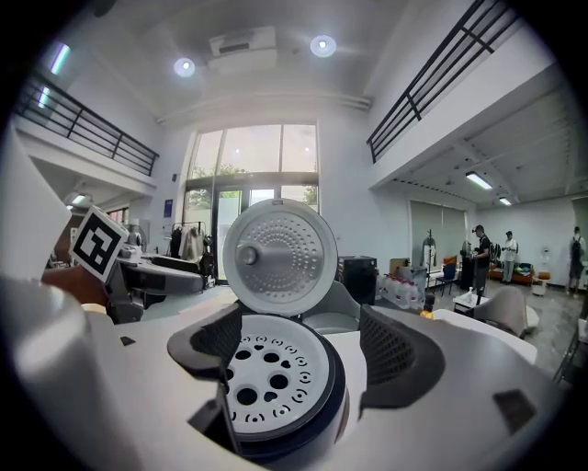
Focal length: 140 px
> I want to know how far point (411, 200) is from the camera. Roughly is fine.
340 cm
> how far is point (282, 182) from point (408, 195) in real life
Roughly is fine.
371 cm
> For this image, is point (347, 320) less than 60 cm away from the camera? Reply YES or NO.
NO
